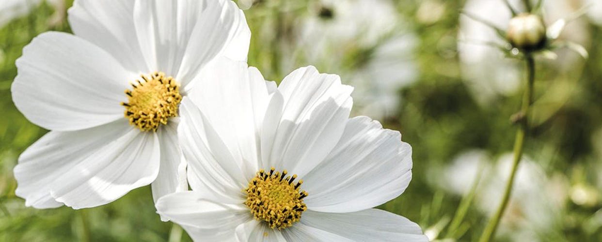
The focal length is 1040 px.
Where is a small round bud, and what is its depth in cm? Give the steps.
Position in the image: (527, 32)
Opposite edges: (508, 27), (545, 36)
Span in pixels = √((545 - 508)² + (36 - 27)²) = 38 px
Physical span ≈ 1.1 cm
Distance = focal length · physical span / span in pixels = 1040 · 1.1 / 38 = 30.1 cm
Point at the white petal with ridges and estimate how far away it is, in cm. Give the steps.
Position in the image: (69, 83)
Opposite edges: (18, 71), (126, 99)
Span in pixels = √((126 - 18)² + (99 - 71)²) = 112 px
Physical span ≈ 2.8 cm
Distance = focal length · physical span / span in pixels = 1040 · 2.8 / 112 = 26.0 cm
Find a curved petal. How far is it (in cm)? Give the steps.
Position in the image: (65, 160)
Opposite edges: (15, 191), (131, 127)
Span in pixels = √((131 - 15)² + (191 - 127)²) = 132 px
Physical span ≈ 3.3 cm
Distance = focal length · physical span / span in pixels = 1040 · 3.3 / 132 = 26.0 cm
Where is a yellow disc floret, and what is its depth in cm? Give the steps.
Position in the image: (276, 198)
Opposite edges: (253, 178), (300, 219)
Span in pixels = √((300 - 253)² + (219 - 178)²) = 62 px
Physical span ≈ 1.5 cm
Distance = focal length · physical span / span in pixels = 1040 · 1.5 / 62 = 25.2 cm
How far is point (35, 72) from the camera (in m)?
0.259
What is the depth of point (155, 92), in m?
0.264
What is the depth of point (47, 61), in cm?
26.0
